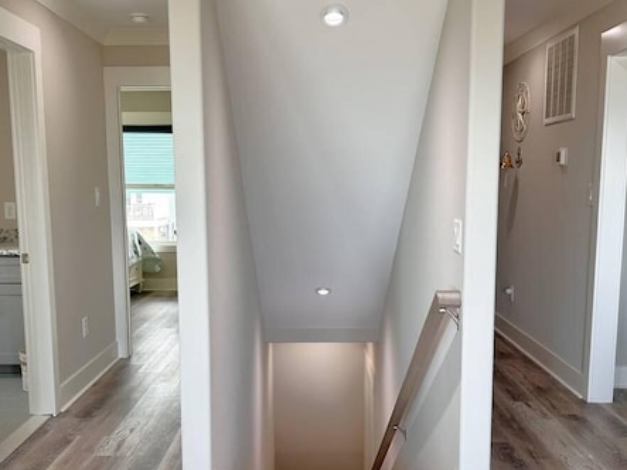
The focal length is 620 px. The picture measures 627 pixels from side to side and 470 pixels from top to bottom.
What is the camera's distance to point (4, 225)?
440 cm

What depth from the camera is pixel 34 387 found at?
11.4ft

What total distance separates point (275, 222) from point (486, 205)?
166 centimetres

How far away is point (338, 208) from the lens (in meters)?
3.60

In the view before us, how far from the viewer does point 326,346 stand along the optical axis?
6.07 m

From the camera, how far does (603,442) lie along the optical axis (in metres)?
3.15

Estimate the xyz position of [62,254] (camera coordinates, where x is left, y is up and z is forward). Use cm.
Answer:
(148, -11, 364)

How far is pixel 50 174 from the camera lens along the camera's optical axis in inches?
138

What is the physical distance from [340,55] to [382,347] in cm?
240

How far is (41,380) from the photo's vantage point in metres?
3.47

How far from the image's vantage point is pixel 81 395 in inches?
151

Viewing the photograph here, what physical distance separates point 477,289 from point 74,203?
2650 millimetres

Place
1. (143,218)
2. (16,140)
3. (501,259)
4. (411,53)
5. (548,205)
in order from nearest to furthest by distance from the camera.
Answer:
(411,53)
(16,140)
(548,205)
(501,259)
(143,218)

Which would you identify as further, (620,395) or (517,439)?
(620,395)

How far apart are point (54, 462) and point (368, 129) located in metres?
2.22

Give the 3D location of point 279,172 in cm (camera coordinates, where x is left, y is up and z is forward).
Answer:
(18, 33, 336)

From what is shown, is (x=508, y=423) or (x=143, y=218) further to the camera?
(x=143, y=218)

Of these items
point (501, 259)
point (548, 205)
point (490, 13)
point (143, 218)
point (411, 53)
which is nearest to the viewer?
point (490, 13)

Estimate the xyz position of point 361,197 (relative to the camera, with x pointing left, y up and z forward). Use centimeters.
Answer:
(-27, 21, 352)

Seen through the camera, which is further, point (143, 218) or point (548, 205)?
point (143, 218)

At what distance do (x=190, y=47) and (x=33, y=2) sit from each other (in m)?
1.61

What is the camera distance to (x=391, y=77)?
2.88 metres

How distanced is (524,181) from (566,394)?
1.74 metres
